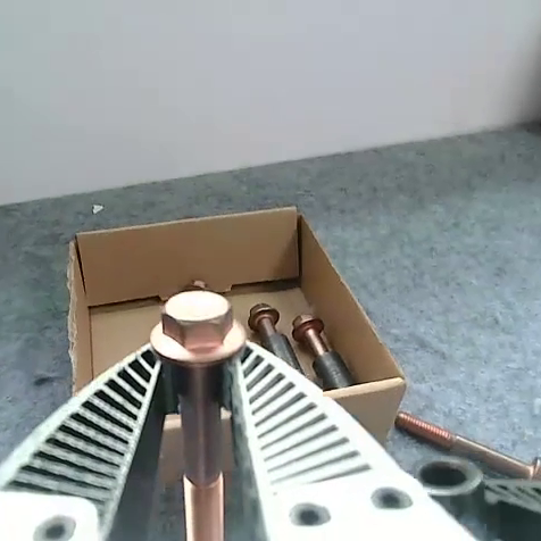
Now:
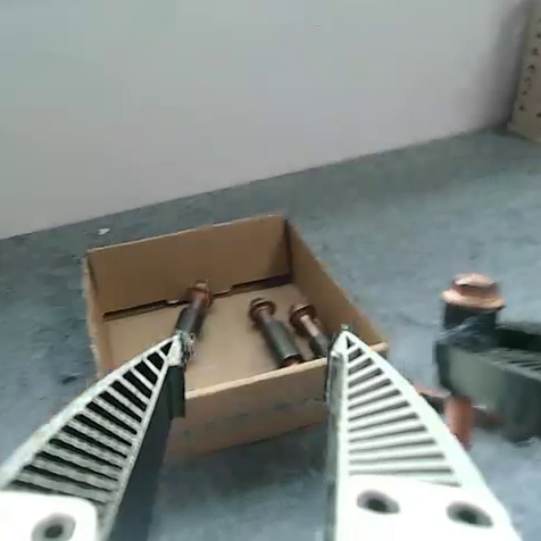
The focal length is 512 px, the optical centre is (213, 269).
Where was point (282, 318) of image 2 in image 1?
[285, 330]
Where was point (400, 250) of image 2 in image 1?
[420, 260]
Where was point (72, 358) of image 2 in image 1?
[50, 355]
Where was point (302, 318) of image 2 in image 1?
[308, 333]
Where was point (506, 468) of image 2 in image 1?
hidden
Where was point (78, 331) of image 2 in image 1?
[61, 323]
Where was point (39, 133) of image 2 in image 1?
[33, 94]
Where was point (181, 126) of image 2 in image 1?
[192, 99]
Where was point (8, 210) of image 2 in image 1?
out of view
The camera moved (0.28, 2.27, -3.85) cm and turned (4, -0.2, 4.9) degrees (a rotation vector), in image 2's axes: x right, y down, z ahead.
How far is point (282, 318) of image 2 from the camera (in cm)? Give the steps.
In image 1: (285, 330)
Lens distortion: small
With the camera's turn undone = (285, 330) rotated by (-4, 0.2, -4.9) degrees = (294, 360)
Parallax in y = 360 - 318 = 42 px
Pixels from centre = 360 - 269 = 91 px
Depth = (focal length × move down - pixels from centre × move ahead) / parallax = (512 × 2.27 - 91 × (-3.85)) / 42 = (1162.24 - (-350.35)) / 42 = 1512.59 / 42 = 36.0 cm
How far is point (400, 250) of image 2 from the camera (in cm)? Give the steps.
In image 1: (420, 260)
Lens distortion: small
With the camera's turn undone = (420, 260) rotated by (-4, 0.2, -4.9) degrees = (422, 278)
Parallax in y = 278 - 250 = 28 px
Pixels from centre = 278 - 269 = 9 px
Depth = (focal length × move down - pixels from centre × move ahead) / parallax = (512 × 2.27 - 9 × (-3.85)) / 28 = (1162.24 - (-34.65)) / 28 = 1196.89 / 28 = 42.7 cm
